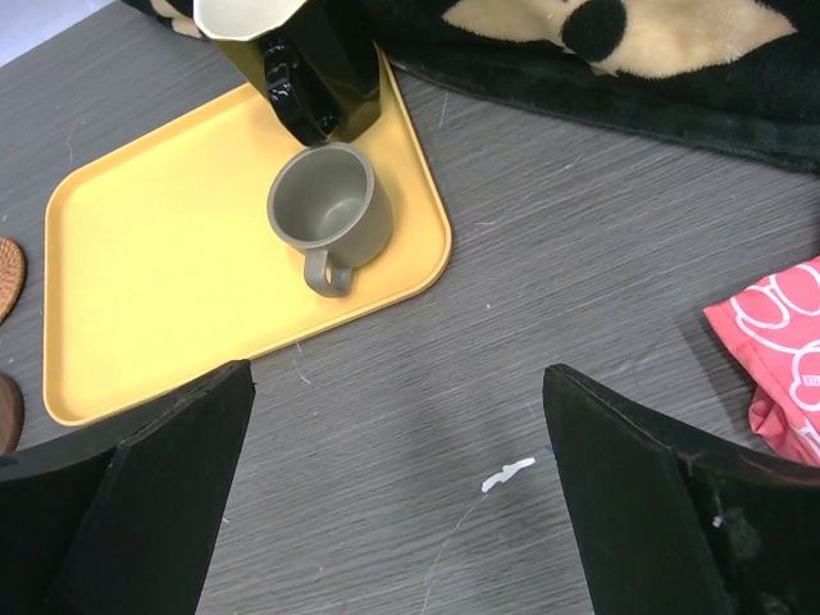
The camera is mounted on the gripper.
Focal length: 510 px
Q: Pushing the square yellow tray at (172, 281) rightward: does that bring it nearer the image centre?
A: yes
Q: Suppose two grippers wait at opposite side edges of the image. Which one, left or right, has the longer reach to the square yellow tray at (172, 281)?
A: right
